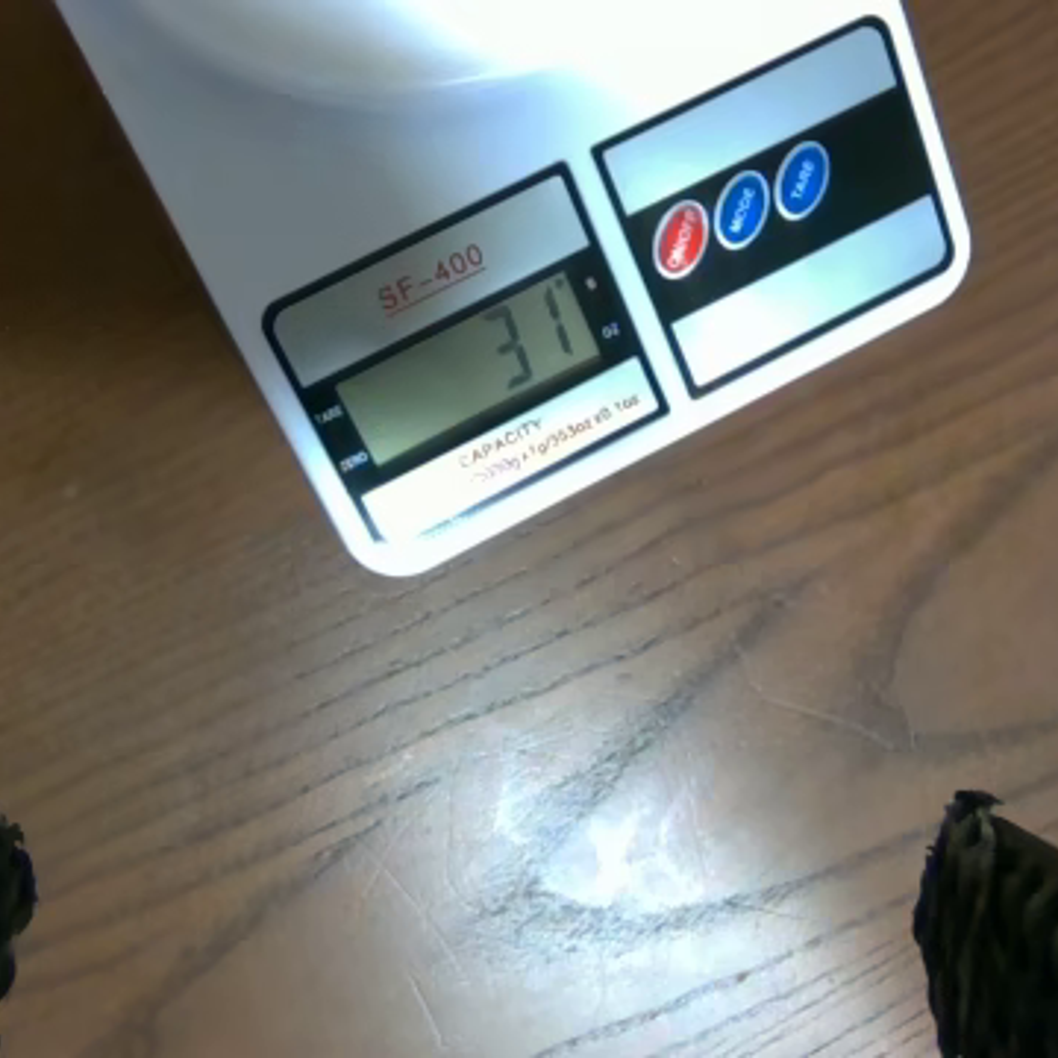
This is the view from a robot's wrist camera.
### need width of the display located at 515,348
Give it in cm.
about 1.7 centimeters

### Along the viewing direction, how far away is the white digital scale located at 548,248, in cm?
about 18.9 centimeters

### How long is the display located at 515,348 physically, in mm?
about 50 millimeters

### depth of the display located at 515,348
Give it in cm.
about 19.3 centimeters

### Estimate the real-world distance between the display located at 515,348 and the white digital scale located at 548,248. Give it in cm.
about 2.1 centimeters

